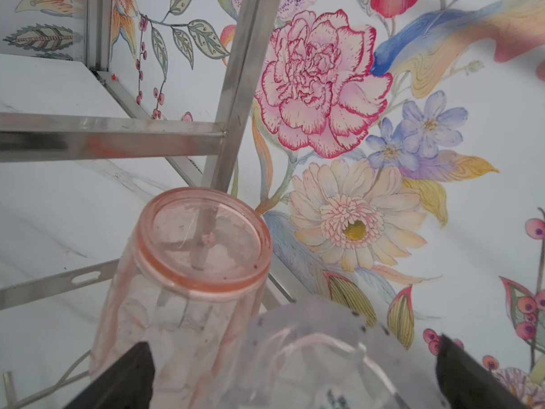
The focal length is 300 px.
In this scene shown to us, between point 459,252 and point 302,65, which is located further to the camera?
point 302,65

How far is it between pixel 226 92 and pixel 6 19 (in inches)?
21.65

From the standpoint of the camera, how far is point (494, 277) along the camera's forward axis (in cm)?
21.7

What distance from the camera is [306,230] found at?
32.4cm

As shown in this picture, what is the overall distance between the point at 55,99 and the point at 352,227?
16.10 inches

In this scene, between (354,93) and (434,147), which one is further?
(354,93)

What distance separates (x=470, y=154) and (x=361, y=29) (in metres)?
0.131

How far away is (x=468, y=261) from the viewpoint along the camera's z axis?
0.746ft

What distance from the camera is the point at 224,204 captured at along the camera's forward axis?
149 mm

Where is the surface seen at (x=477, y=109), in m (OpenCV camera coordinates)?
(0.148, -0.064, 0.203)

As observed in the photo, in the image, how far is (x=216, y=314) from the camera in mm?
114

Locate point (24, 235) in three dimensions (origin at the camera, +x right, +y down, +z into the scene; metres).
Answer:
(-0.193, 0.022, 0.251)

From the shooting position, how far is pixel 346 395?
0.084 m

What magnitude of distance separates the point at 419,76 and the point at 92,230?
0.299m

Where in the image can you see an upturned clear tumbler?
[316, 396]

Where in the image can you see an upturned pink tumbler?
(199,257)

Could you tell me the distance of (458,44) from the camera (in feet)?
0.664

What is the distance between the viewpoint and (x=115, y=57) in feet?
1.789

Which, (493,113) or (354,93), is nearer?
(493,113)
